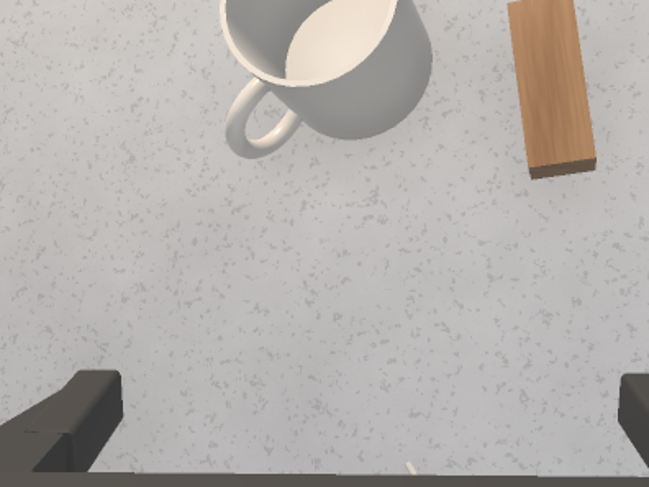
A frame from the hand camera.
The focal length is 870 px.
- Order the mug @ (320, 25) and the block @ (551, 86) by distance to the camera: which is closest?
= block
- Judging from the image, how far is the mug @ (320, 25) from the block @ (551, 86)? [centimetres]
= 14.4
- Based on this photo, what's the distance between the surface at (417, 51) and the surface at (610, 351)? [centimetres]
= 18.3
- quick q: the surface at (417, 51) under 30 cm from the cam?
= no
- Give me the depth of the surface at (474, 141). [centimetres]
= 47.2
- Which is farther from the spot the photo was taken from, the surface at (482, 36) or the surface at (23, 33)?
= surface at (23, 33)
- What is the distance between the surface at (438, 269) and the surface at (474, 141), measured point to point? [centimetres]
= 7.3
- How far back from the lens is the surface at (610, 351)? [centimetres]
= 43.4
